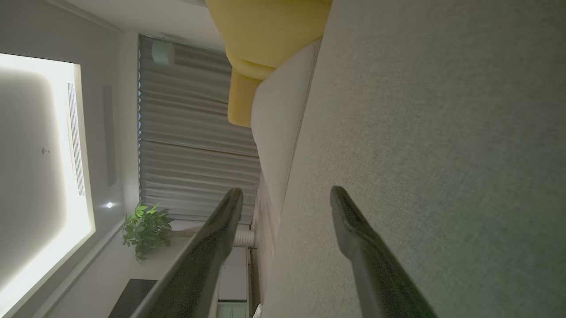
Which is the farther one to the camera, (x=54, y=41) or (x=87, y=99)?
(x=87, y=99)

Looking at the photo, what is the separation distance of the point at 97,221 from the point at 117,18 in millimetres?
2697

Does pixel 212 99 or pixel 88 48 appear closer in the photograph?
pixel 88 48

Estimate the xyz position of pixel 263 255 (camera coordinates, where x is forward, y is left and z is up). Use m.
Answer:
(2.695, 0.243, -0.971)

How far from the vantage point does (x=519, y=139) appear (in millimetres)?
92

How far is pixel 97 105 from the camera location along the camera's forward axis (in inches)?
111.66

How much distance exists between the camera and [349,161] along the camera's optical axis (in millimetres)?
214

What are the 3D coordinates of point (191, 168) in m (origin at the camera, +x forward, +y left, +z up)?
(3.847, 1.625, 0.148)

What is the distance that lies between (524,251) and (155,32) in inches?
149.17

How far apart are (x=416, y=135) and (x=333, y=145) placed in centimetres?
11.3

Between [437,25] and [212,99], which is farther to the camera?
[212,99]

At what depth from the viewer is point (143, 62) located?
10.498 ft

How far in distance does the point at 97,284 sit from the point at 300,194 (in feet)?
11.209

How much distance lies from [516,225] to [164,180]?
436.3 cm

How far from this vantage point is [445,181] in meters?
0.123

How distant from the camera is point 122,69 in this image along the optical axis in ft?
10.257

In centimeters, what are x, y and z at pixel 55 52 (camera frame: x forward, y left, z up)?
(205.2, 230.0, 126.3)

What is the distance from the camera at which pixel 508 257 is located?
0.303 feet

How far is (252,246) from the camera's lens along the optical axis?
343.2cm

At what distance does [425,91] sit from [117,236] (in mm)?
4321

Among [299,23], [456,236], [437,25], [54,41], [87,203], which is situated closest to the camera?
[456,236]

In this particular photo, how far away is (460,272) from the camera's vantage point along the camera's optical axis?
11.1 centimetres

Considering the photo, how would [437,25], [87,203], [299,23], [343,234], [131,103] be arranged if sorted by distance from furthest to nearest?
[131,103], [87,203], [299,23], [437,25], [343,234]
